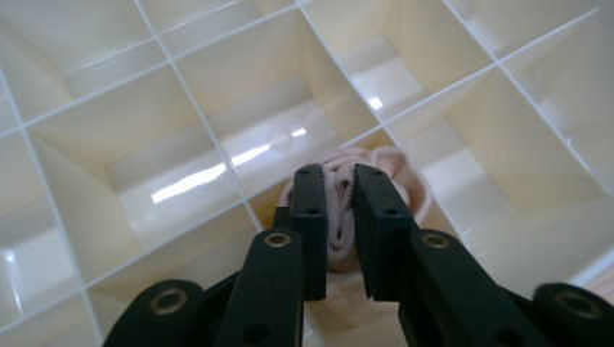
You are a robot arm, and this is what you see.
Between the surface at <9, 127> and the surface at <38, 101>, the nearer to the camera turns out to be the surface at <38, 101>.
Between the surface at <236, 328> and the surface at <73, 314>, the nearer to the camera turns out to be the surface at <236, 328>.
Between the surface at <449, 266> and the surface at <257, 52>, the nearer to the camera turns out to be the surface at <449, 266>.
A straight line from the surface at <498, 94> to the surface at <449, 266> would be 4.1 in long.
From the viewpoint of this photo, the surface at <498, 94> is 5.2 in away.
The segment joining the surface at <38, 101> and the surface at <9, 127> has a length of 2.0 in.
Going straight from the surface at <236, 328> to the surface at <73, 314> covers 4.3 in.
